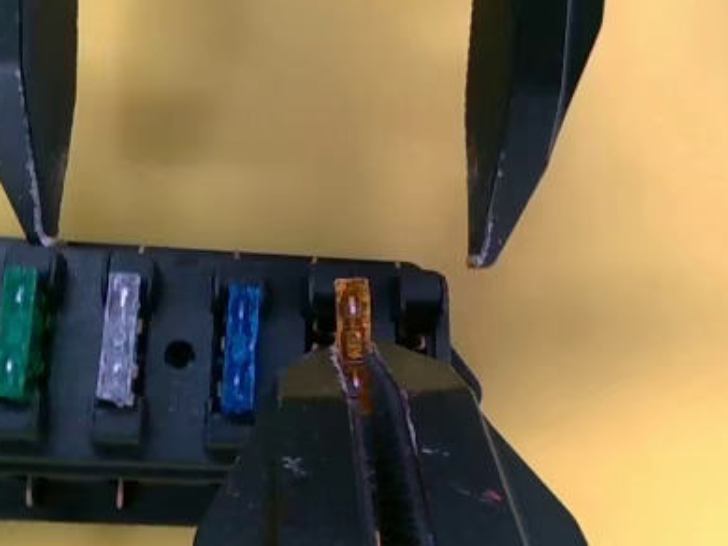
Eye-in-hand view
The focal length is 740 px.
Input: Check: point [474, 165] nearer than 0.064 m to camera? (yes/no)
Output: No.
Input: How far is point [204, 255] from me, looking through this camera? [meters] No need to be exact.
Output: 0.13
Input: How far from the camera would you say point [495, 103] is? [meters] No need to be exact.
Output: 0.13
Input: Report the depth value at point [171, 4]. [meters] No need to be exact.
Output: 0.17
